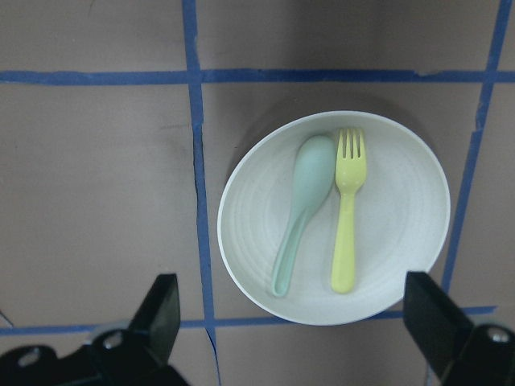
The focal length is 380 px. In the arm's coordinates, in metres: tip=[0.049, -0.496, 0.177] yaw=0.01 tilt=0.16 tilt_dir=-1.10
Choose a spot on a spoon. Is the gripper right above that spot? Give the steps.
Spoon: pixel (315, 161)
Where the gripper would land: (266, 168)
Error right in the picture ≈ 0.039 m
Error up in the picture ≈ 0.009 m
Picture right, in the arm's axes = (cos(yaw), sin(yaw)) = (cos(0.01), sin(0.01)) = (1.000, 0.010)
Picture up, in the arm's axes = (-sin(yaw), cos(yaw)) = (-0.010, 1.000)
Move = error right * picture right + error up * picture up = 0.039 * (1.000, 0.010) + 0.009 * (-0.010, 1.000) = (0.039, 0.009) m
Goal = tip + move = (0.049, -0.496) + (0.039, 0.009) = (0.088, -0.487) m
Distance to move = sqrt(0.039^2 + 0.009^2) = 0.040 m
Lined up (within 0.02 m)? 0.040 >= 0.02, so no
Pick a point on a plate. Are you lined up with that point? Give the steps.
Plate: pixel (403, 201)
Where the gripper would land: (266, 168)
Error right in the picture ≈ 0.125 m
Error up in the picture ≈ -0.038 m
Picture right, in the arm's axes = (cos(yaw), sin(yaw)) = (cos(0.01), sin(0.01)) = (1.000, 0.010)
Picture up, in the arm's axes = (-sin(yaw), cos(yaw)) = (-0.010, 1.000)
Move = error right * picture right + error up * picture up = 0.125 * (1.000, 0.010) + (-0.038) * (-0.010, 1.000) = (0.125, -0.037) m
Goal = tip + move = (0.049, -0.496) + (0.125, -0.037) = (0.174, -0.533) m
Distance to move = sqrt(0.125^2 + (-0.037)^2) = 0.130 m
Lined up (within 0.02 m)? 0.130 >= 0.02, so no
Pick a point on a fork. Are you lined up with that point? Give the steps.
Fork: pixel (351, 158)
Where the gripper would land: (266, 168)
Error right in the picture ≈ 0.067 m
Error up in the picture ≈ 0.010 m
Picture right, in the arm's axes = (cos(yaw), sin(yaw)) = (cos(0.01), sin(0.01)) = (1.000, 0.010)
Picture up, in the arm's axes = (-sin(yaw), cos(yaw)) = (-0.010, 1.000)
Move = error right * picture right + error up * picture up = 0.067 * (1.000, 0.010) + 0.010 * (-0.010, 1.000) = (0.067, 0.011) m
Goal = tip + move = (0.049, -0.496) + (0.067, 0.011) = (0.116, -0.485) m
Distance to move = sqrt(0.067^2 + 0.011^2) = 0.068 m
Lined up (within 0.02 m)? 0.068 >= 0.02, so no
